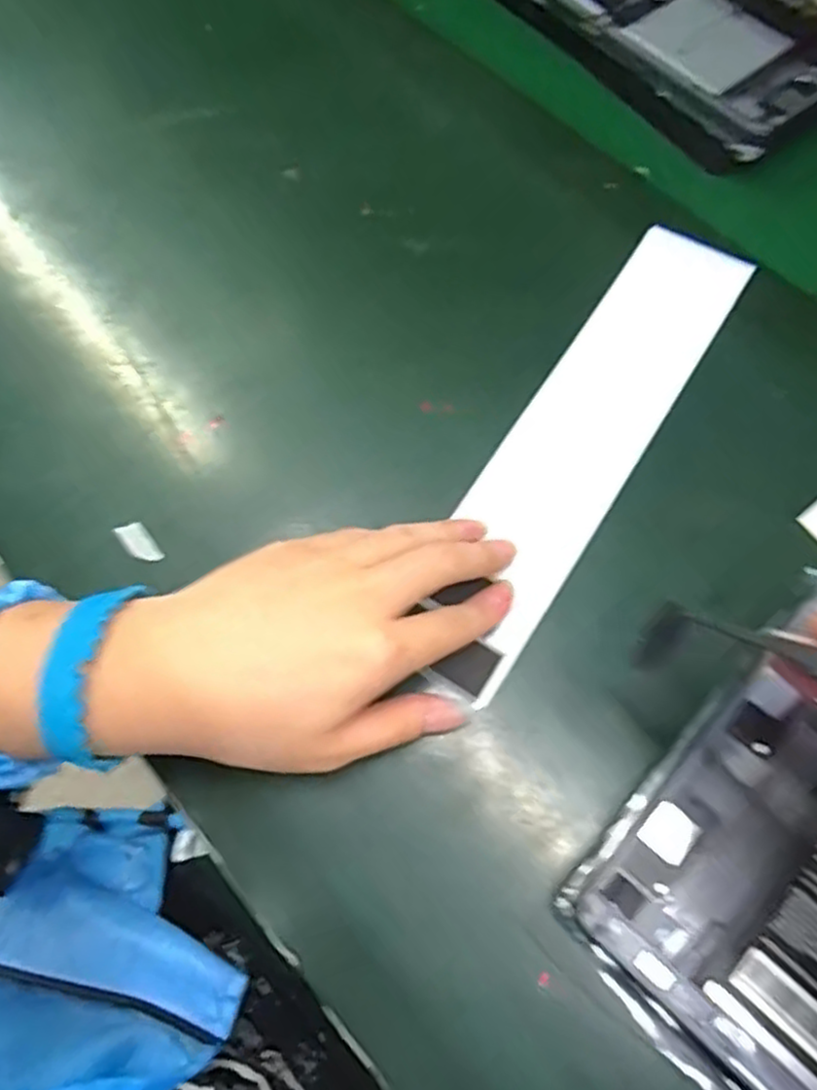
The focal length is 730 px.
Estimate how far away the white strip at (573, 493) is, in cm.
34.9
